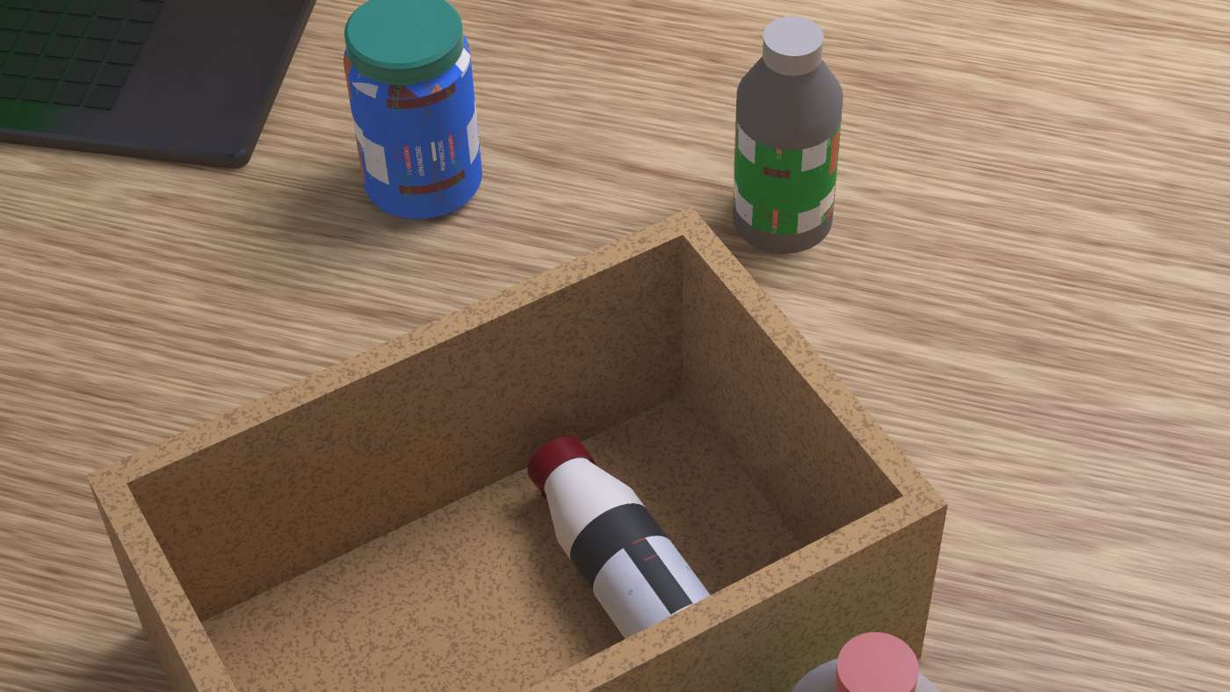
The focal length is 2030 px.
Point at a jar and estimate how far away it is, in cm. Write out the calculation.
Pixel: (413, 106)
Edge pixels: (351, 114), (474, 101)
Size in the image = √((474 - 351)² + (114 - 101)²) = 124 px
Real size ≈ 6.5 cm
Depth = focal length × real size / size in the image = 2030 × 6.5 / 124 = 106.4 cm
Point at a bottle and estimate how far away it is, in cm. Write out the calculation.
Pixel: (612, 539)
Edge pixels: (570, 559), (645, 507)
Size in the image = √((645 - 570)² + (559 - 507)²) = 91 px
Real size ≈ 4.2 cm
Depth = focal length × real size / size in the image = 2030 × 4.2 / 91 = 93.7 cm
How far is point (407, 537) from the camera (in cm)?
97.2
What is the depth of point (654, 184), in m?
1.125
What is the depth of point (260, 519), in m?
0.914
